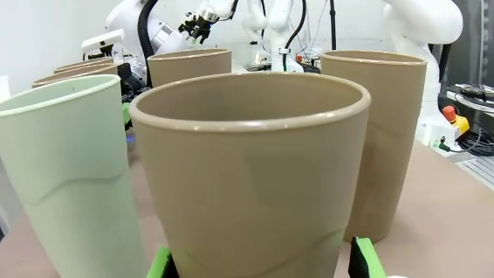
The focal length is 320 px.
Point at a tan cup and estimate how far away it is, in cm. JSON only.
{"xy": [252, 203], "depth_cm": 7.7}
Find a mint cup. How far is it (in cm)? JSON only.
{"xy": [65, 185], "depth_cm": 15.1}
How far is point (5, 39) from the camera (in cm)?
143.8
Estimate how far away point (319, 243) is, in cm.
9.2
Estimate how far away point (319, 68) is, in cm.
224.6
